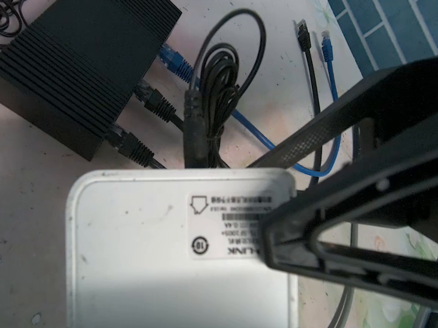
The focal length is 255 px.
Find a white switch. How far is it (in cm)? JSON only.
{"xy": [163, 274], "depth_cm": 7.4}
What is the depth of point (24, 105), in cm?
14.7
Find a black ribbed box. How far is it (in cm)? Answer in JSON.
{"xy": [84, 53], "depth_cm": 16.2}
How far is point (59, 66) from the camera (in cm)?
15.1
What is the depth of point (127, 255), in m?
0.074
